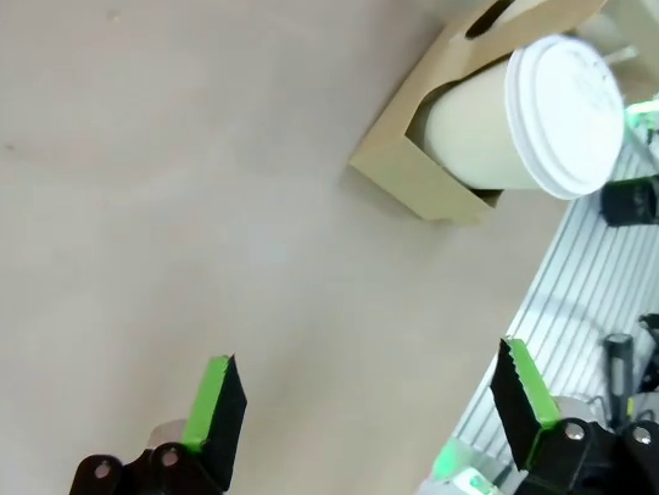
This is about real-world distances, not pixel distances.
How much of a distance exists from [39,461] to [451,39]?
467mm

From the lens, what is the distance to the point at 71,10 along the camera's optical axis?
275mm

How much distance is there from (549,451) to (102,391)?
298 millimetres

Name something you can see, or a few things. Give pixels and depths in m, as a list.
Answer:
- carrier (424,170): 0.280 m

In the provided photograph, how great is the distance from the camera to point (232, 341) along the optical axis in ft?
1.027

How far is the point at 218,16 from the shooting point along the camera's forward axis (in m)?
0.314

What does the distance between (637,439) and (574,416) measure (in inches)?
0.75

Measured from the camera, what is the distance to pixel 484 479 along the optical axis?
0.523 m

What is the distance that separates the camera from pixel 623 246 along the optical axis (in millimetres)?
662

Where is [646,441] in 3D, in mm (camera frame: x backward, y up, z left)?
(-80, -47, -76)

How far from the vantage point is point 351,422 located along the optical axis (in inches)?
13.41

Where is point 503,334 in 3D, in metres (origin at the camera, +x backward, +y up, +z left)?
(-0.392, -0.083, -0.165)

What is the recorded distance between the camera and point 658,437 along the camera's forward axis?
0.260 ft

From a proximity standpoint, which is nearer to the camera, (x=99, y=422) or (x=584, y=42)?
(x=584, y=42)

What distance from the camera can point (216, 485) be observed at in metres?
0.083

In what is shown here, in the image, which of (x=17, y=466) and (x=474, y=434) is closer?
(x=17, y=466)

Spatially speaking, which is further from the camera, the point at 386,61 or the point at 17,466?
the point at 386,61

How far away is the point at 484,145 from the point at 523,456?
171mm
